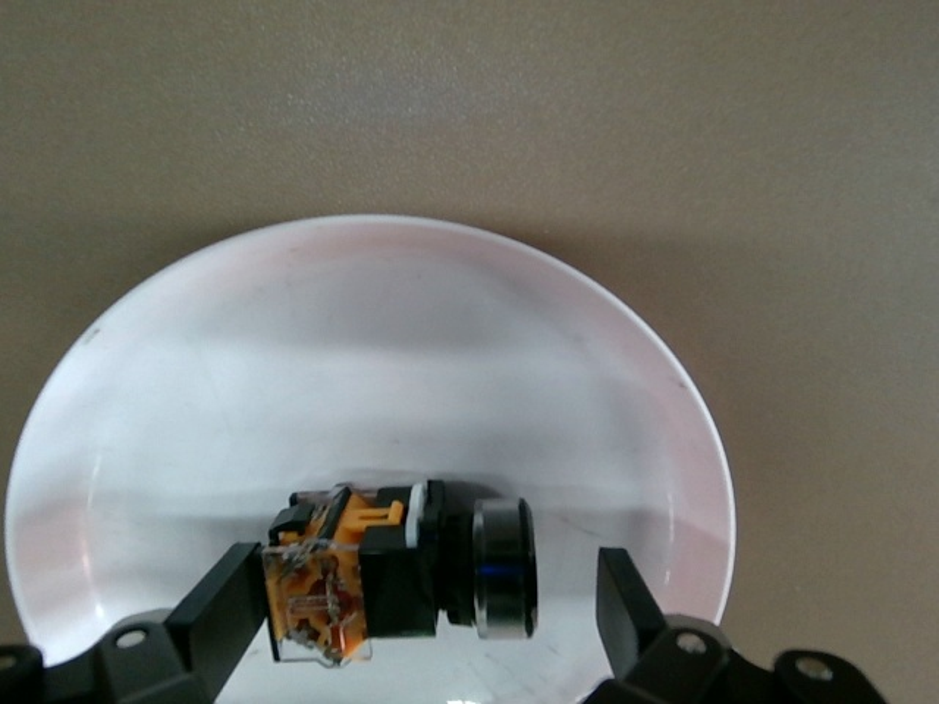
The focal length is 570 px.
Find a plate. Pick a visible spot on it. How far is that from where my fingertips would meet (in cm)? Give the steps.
Where the fingertips would meet: pixel (435, 561), depth: about 16.4 cm
Plate: pixel (376, 351), depth: about 14.6 cm
Forward = object depth - fingertip depth = 14.6 - 16.4 = -1.8 cm
Right of the fingertips: about -1.4 cm
Down from the fingertips: about -6.1 cm
Distance = sqrt(forward^2 + right^2 + down^2) = sqrt((-1.8)^2 + (-1.4)^2 + (-6.1)^2) = 6.5 cm
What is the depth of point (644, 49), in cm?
13.3
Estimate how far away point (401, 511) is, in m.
0.148
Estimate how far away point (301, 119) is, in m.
0.133
